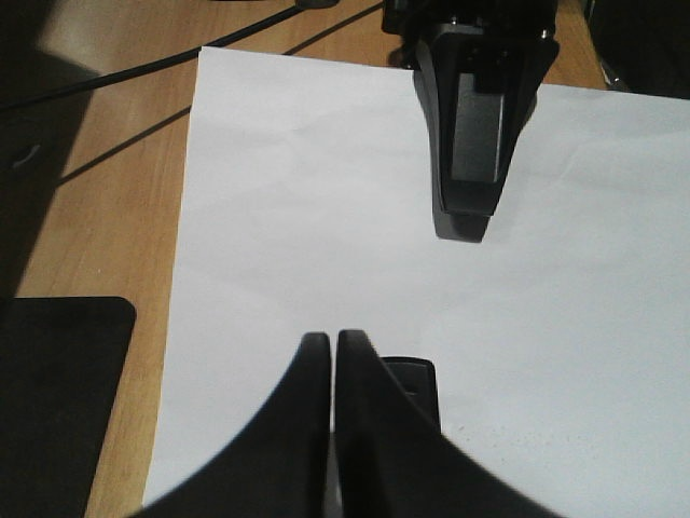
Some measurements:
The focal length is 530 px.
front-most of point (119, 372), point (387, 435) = Point (387, 435).
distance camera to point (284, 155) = 11.2 inches.
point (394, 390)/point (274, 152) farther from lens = Point (274, 152).
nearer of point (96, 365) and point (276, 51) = Point (96, 365).
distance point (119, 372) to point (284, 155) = 5.5 inches.
